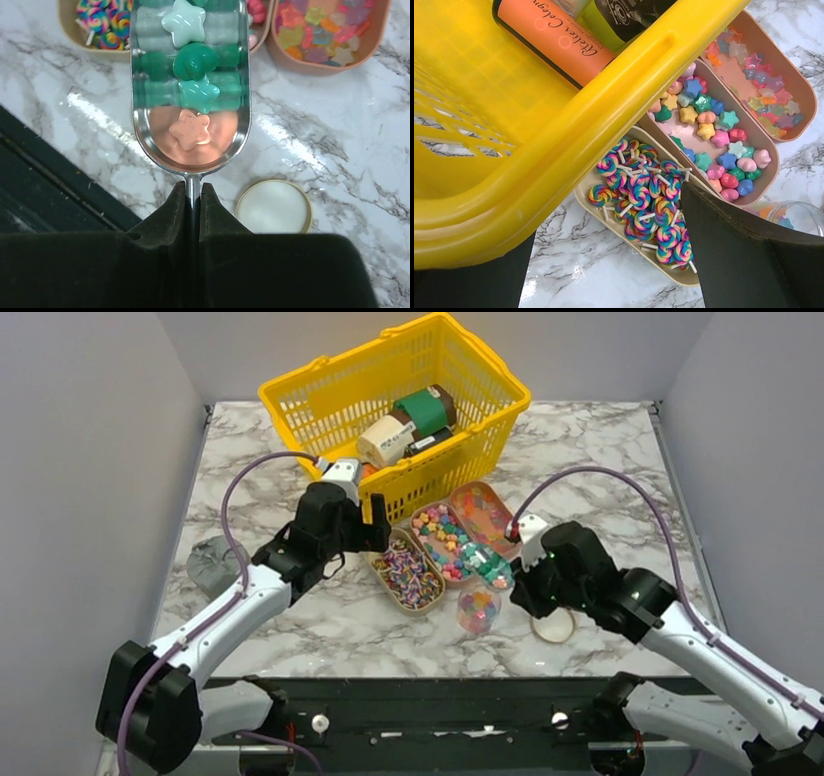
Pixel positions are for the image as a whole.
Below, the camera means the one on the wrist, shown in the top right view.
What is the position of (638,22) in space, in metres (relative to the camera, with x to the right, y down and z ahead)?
(0.016, -0.124, 0.229)

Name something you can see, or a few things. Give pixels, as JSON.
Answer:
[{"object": "yellow basket", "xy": [542, 128]}]

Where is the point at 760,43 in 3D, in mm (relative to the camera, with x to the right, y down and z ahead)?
(188, -152, 335)

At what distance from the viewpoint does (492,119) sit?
10.58 inches

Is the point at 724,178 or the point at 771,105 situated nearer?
the point at 724,178

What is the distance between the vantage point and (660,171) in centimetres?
27.0

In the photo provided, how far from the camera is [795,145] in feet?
1.190

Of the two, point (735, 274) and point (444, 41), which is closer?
point (735, 274)

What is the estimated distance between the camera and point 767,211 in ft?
1.053

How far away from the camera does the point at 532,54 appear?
11.32 inches

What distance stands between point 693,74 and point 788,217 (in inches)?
9.23

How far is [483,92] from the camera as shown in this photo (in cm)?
27.1

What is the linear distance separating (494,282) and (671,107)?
26.0 centimetres

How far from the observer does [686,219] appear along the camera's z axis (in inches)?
5.28

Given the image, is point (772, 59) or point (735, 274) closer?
point (735, 274)

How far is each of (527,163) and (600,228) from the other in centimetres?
24.9

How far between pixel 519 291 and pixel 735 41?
0.381 meters

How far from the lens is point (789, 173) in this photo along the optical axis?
35.4 centimetres
